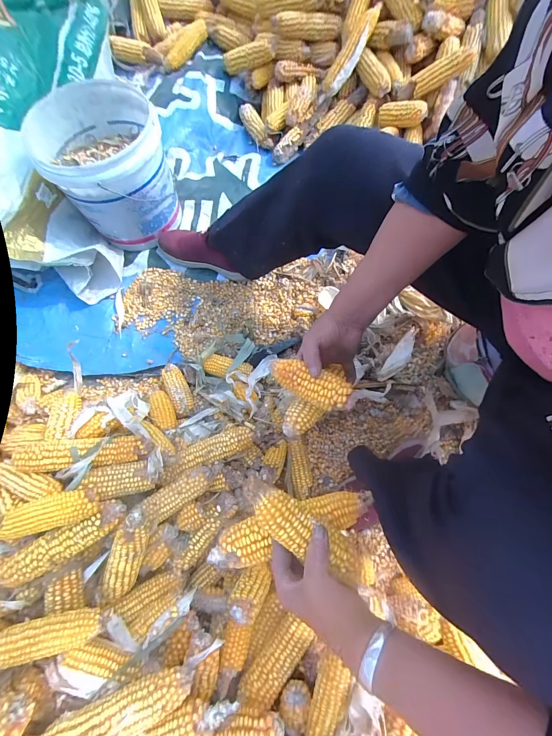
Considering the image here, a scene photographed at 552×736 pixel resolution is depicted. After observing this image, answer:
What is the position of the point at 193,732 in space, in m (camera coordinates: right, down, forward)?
(-0.093, 0.411, 0.341)

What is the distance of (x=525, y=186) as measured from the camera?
0.625 feet

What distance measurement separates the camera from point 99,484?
472mm

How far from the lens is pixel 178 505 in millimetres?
503

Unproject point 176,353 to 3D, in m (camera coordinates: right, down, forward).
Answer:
(-0.244, -0.036, 0.741)

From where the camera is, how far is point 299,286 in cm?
78.9

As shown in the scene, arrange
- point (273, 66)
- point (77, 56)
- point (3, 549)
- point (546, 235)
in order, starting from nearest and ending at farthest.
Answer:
point (546, 235) < point (3, 549) < point (77, 56) < point (273, 66)

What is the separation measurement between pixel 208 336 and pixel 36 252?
0.397 m

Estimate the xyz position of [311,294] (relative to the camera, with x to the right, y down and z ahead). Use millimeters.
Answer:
(92, -189, 777)

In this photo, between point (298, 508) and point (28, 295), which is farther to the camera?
point (28, 295)

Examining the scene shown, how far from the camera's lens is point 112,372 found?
0.704 metres

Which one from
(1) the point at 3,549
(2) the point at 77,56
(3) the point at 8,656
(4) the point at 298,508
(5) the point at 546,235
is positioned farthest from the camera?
(2) the point at 77,56

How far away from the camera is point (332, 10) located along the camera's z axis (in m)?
0.755

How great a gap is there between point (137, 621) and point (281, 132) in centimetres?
111.4

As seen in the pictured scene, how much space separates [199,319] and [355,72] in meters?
0.777

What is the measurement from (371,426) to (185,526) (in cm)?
42.5

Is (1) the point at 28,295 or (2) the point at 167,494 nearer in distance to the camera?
(2) the point at 167,494

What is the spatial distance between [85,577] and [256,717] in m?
0.307

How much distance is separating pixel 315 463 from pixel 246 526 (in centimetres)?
28.5

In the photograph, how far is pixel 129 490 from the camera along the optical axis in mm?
490

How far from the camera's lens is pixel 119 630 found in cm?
44.0

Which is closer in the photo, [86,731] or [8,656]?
[86,731]

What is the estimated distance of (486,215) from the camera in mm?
290
